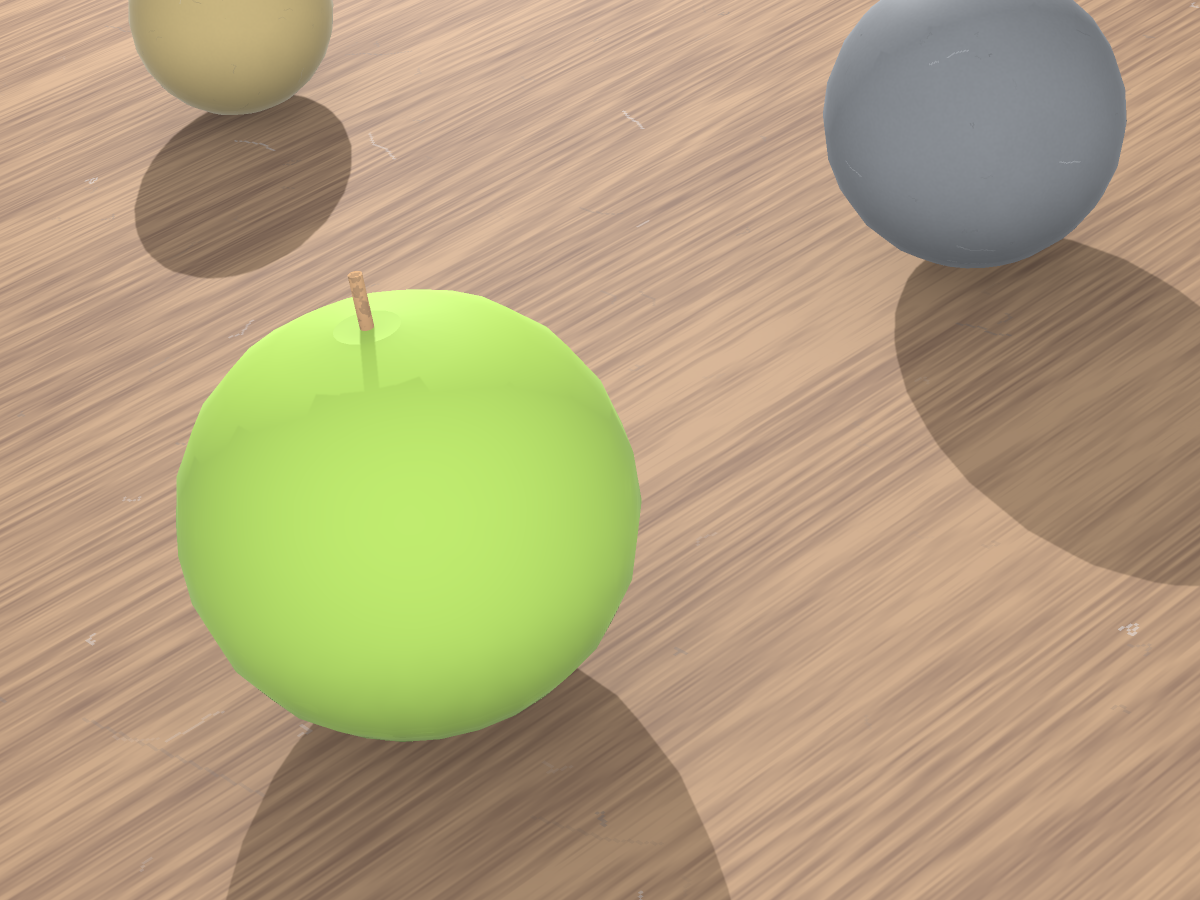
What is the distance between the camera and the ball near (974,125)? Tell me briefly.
20.9 in, roughly.
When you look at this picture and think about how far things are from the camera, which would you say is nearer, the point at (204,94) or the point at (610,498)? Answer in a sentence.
The point at (610,498) sits closer.
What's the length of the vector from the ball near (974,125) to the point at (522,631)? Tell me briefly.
approx 6.9 in
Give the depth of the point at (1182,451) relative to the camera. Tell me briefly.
Depth: 19.6 in.
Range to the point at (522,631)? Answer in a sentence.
The camera is 16.6 in from the point at (522,631).
